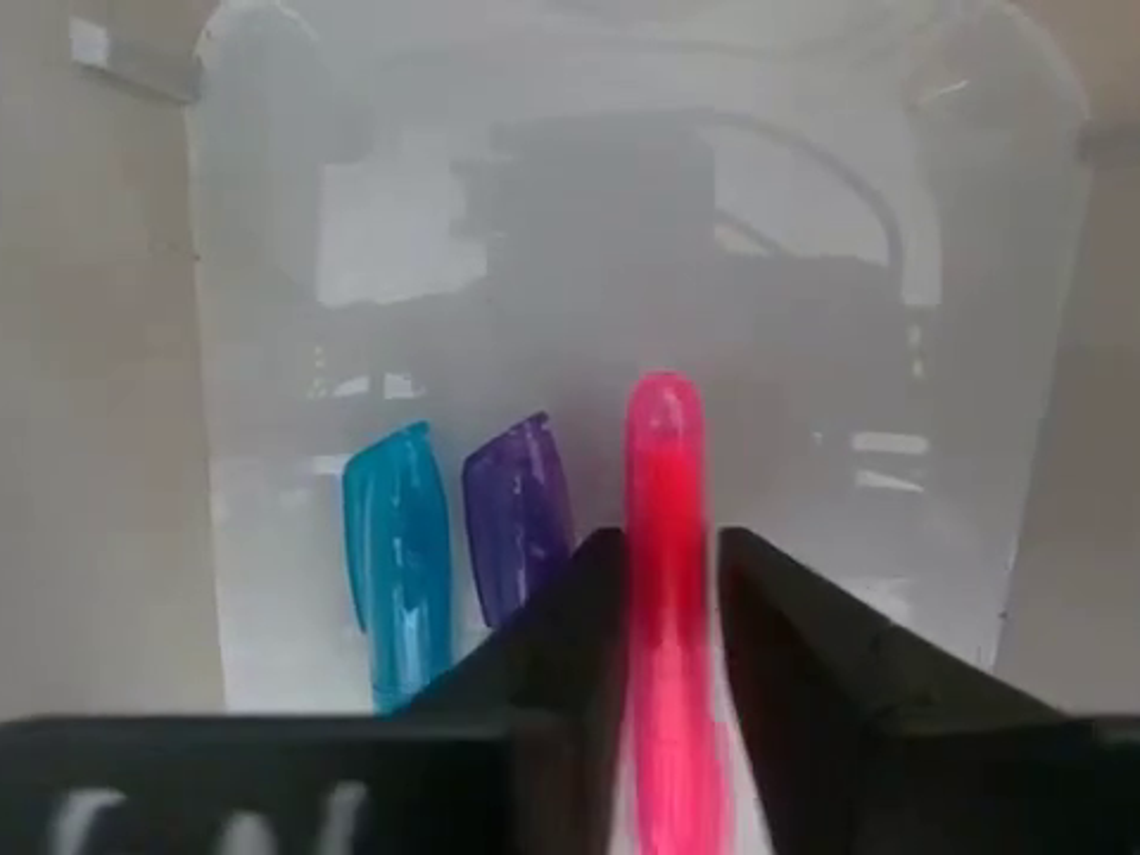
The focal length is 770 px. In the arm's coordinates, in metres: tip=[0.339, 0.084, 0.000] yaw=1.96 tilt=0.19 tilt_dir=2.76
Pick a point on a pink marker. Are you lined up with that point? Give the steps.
Pink marker: at (678, 770)
Where the gripper would land: (678, 569)
Error right in the image ≈ -0.002 m
Error up in the image ≈ -0.027 m
Image right, in the arm's axes = (cos(yaw), sin(yaw)) = (cos(1.96), sin(1.96)) = (-0.379, 0.925)
Image up, in the arm's axes = (-sin(yaw), cos(yaw)) = (-0.925, -0.379)
Move = error right × image right + error up × image up = -0.002 × (-0.379, 0.925) + (-0.027) × (-0.925, -0.379) = (0.026, 0.008) m
Target = tip + move = (0.339, 0.084) + (0.026, 0.008) = (0.365, 0.092) m
Distance to move = √(0.026² + 0.008²) = 0.027 m
Lined up (within 0.02 m)? 0.027 ≥ 0.02, so no
